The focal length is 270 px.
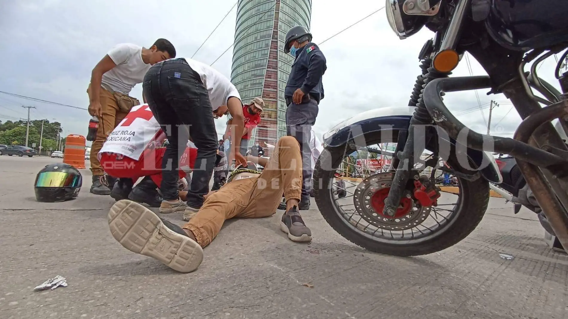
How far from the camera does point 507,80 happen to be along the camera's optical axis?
1120 millimetres

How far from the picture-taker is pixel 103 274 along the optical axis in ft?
3.52

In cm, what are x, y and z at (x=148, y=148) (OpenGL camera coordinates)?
(-116, 10, -235)

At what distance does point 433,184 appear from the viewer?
1.48 meters

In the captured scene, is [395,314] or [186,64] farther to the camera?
[186,64]

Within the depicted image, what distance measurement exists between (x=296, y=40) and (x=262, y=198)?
221cm

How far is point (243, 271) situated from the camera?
1.19m

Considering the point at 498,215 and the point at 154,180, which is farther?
the point at 498,215

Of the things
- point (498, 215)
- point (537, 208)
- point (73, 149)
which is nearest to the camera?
point (537, 208)

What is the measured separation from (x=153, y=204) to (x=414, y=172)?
217 cm

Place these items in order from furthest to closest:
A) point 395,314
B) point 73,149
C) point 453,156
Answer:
point 73,149 > point 453,156 > point 395,314

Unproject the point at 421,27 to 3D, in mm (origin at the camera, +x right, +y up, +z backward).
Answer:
(689, 659, -1371)

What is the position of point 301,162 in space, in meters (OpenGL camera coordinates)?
(0.12, -0.02, -1.91)

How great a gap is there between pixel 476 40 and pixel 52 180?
3.18 metres

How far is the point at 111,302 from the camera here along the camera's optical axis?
0.87 meters

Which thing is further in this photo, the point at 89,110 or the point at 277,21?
the point at 277,21

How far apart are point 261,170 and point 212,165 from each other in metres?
0.41

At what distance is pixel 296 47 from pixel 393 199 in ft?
8.53

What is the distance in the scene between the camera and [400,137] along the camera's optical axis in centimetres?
154

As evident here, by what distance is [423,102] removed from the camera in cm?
116

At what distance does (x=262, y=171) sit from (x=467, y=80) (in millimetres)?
1379

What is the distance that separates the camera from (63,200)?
97.6 inches

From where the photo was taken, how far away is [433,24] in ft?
4.35
